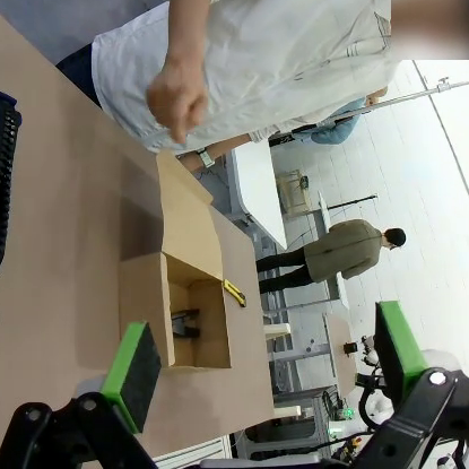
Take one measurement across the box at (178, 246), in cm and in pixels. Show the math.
True span ≈ 39.7 cm
Edge pixels: (178, 162), (178, 367)
Apparent span = 367 − 162 = 205 px
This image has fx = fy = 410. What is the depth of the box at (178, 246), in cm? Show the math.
Distance from the camera = focal length × true span / apparent span = 410 × 39.7 / 205 = 79.4 cm
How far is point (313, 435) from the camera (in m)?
2.443
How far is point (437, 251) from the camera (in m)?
4.100
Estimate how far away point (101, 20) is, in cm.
214.4
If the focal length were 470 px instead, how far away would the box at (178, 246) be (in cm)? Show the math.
Distance from the camera = focal length × true span / apparent span = 470 × 39.7 / 205 = 91.0 cm
